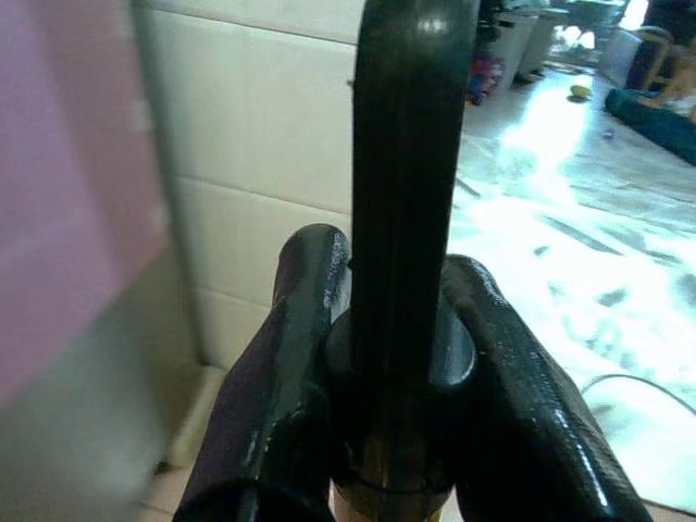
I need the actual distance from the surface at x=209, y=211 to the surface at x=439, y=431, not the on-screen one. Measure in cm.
69.6 centimetres.

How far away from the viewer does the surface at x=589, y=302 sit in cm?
127.4 centimetres.

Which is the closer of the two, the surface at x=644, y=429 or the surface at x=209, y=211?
The surface at x=209, y=211.

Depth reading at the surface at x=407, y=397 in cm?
6.1 centimetres.

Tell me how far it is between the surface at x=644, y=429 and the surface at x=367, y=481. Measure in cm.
114.2 centimetres.

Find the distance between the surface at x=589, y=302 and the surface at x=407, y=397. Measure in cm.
139.6 centimetres.

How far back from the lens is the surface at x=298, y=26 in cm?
51.6 centimetres.

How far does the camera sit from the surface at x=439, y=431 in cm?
6.4 centimetres.

